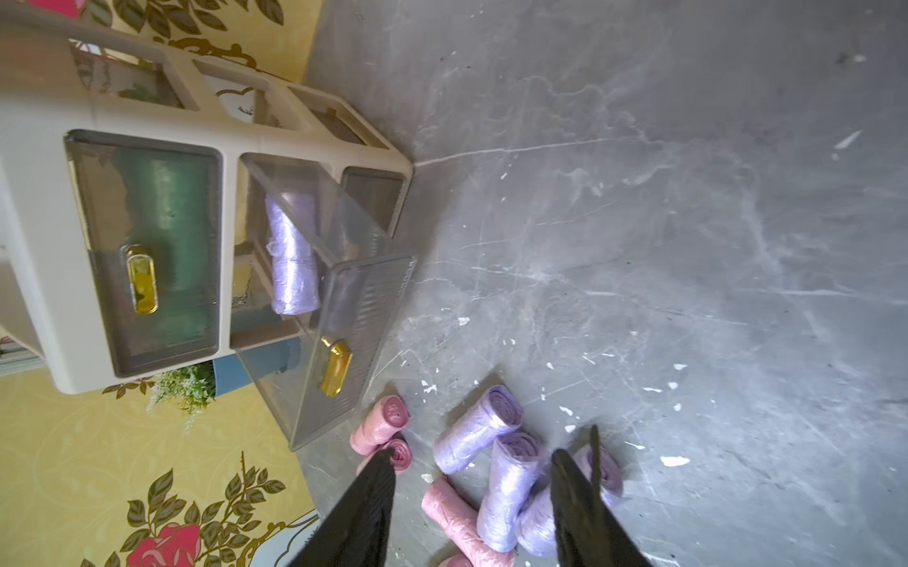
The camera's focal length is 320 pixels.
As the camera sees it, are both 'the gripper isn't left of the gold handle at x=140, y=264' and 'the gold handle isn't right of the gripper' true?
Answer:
yes
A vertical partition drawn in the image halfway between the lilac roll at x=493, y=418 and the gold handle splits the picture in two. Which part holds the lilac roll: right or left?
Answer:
right
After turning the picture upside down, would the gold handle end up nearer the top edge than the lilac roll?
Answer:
no
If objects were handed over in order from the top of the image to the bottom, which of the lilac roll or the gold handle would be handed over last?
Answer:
the lilac roll
